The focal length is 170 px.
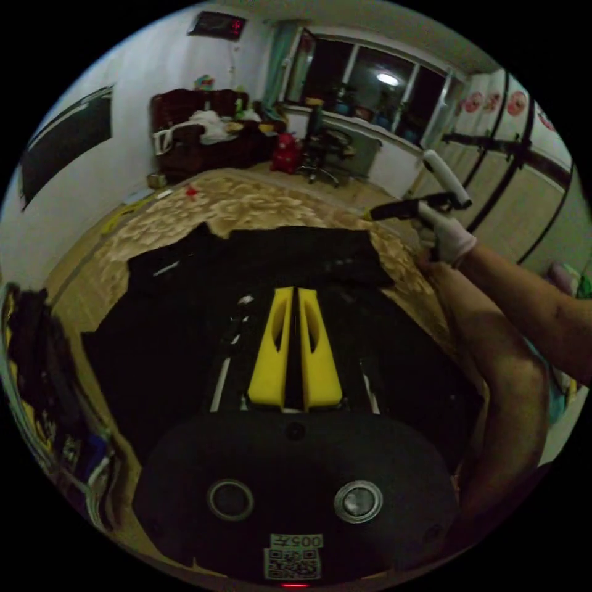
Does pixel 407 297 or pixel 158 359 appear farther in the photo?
pixel 407 297

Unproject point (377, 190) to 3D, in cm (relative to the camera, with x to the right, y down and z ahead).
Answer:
(147.1, -206.5, 262.5)

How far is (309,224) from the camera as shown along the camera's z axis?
53.5cm

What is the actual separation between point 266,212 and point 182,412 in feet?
1.929

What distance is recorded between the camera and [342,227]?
0.562 meters

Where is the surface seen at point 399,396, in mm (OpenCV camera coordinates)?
(211, 194, 291)

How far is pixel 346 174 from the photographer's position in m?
2.651

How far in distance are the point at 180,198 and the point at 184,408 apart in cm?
71.5

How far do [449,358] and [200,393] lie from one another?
606mm

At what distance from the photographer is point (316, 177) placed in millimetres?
2210

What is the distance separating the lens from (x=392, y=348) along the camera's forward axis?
347 millimetres

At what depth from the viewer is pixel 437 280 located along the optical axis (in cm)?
52.2

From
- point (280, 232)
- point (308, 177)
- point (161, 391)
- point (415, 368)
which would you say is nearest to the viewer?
point (161, 391)

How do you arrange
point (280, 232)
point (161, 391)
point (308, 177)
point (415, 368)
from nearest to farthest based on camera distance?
1. point (161, 391)
2. point (415, 368)
3. point (280, 232)
4. point (308, 177)

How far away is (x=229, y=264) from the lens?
1.264 feet

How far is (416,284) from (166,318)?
698 millimetres

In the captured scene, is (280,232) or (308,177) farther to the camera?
(308,177)

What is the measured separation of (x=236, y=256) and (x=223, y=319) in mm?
168

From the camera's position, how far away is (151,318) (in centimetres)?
28.5

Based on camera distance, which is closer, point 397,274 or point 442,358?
point 442,358

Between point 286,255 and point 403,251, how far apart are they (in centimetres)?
47.6

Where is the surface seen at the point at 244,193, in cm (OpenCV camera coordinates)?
(-20.7, -42.6, 58.9)

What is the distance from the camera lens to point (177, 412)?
0.212 m
